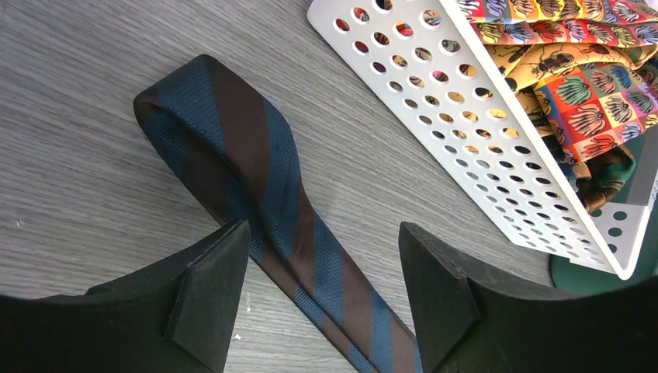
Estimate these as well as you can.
(1) Starting from the middle of the photo, should the arm slide left or right to touch the fabric at (216,128)?
Solution: left
(2) If a crop mistakenly cut the part of the fabric at (216,128) out of the photo, which half was kept, left or right?
Solution: right
